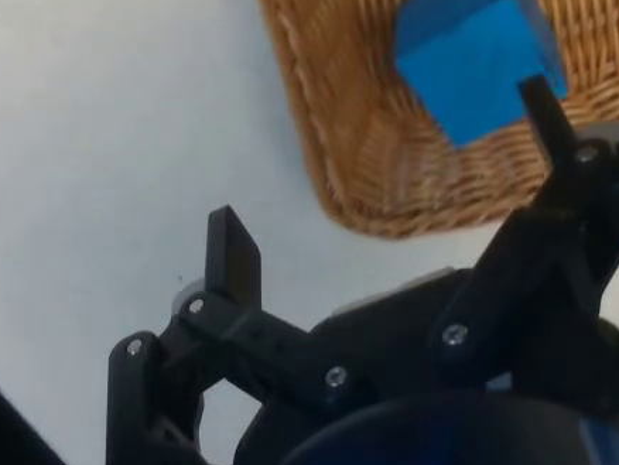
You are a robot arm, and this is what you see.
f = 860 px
Camera distance of the surface at (115, 113)?
~45.1 cm
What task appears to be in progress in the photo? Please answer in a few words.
Moving a blue block into or out of a basket
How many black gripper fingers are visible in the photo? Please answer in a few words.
Two fingers
State how much farther from the camera the surface at (134, 173) is than the blue cube at (478, 44).
~14.2 cm
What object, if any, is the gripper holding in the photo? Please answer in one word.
Nothing
Would the wicker basket at (315, 86) be more than 60 cm from the camera in this shot? Answer yes or no.
no
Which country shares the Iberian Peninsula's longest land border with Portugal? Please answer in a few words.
Spain
